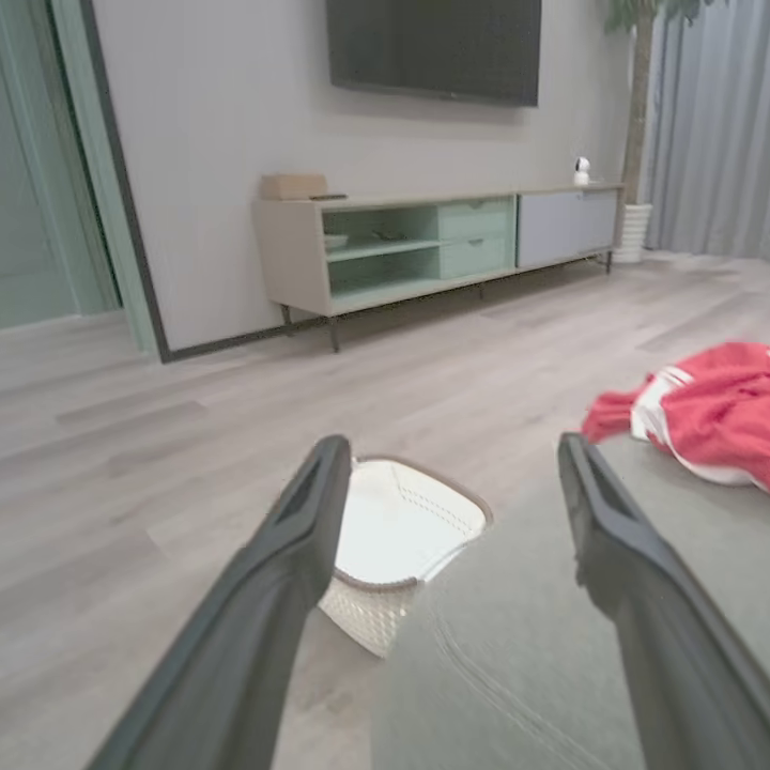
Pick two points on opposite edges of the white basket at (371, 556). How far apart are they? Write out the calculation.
Actual size ≈ 25.2 cm
Edges: (327, 613), (435, 476)
Apparent size = sqrt((435 - 327)^2 + (613 - 476)^2) = 174 px
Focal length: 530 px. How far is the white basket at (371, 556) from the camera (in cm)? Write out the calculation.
Distance = focal length * actual size / apparent size = 530 * 25.2 / 174 = 76.8 cm
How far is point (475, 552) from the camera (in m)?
0.37
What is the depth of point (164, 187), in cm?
164.9
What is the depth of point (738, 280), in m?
2.87
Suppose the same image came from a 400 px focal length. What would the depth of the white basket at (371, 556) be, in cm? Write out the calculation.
Distance = focal length * actual size / apparent size = 400 * 25.2 / 174 = 57.9 cm
